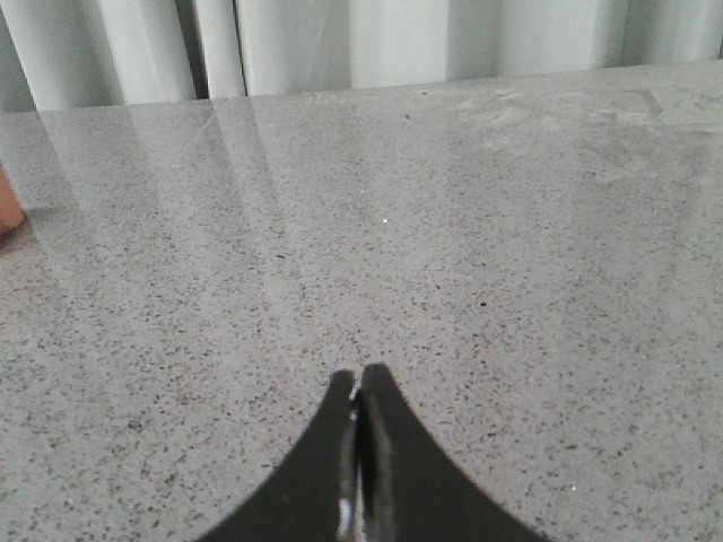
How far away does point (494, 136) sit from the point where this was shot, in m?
approx. 0.478 m
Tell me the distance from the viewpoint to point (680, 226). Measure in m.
approx. 0.328 m
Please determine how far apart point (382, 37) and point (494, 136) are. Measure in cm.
approx. 21.4 cm
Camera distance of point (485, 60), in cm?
approx. 63.4 cm
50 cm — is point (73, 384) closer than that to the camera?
yes
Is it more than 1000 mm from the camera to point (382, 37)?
no
